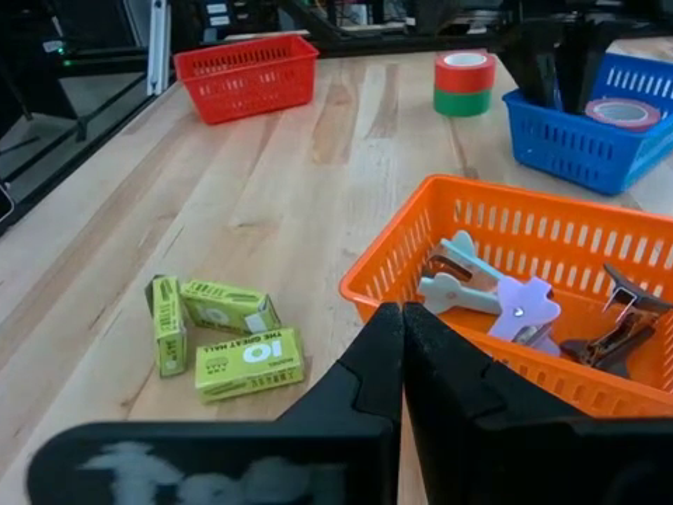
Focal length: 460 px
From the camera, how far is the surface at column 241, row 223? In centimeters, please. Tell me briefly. 35.9 centimetres, roughly.
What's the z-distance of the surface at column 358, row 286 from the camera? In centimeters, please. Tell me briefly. Maybe 21.2 centimetres.
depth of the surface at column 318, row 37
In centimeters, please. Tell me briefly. Roughly 68.3 centimetres.
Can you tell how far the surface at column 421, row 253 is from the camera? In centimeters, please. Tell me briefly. Maybe 26.3 centimetres.
